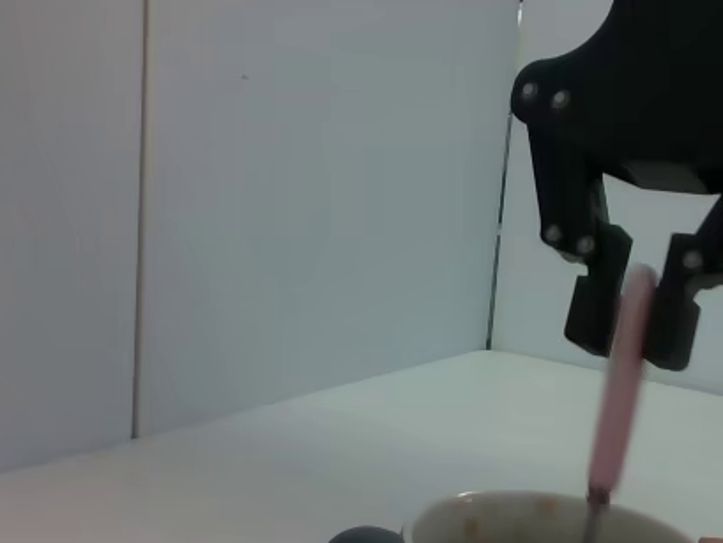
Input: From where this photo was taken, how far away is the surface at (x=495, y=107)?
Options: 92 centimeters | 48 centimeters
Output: 92 centimeters
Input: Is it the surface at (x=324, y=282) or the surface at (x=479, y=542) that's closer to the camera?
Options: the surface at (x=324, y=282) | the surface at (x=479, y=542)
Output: the surface at (x=479, y=542)
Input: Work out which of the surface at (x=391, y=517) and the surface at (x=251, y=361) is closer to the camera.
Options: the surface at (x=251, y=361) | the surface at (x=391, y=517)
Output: the surface at (x=391, y=517)
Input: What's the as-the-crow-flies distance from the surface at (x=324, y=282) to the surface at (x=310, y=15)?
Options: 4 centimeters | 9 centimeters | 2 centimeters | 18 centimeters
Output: 18 centimeters
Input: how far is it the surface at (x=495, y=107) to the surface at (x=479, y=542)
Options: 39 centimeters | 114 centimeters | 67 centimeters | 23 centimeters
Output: 67 centimeters
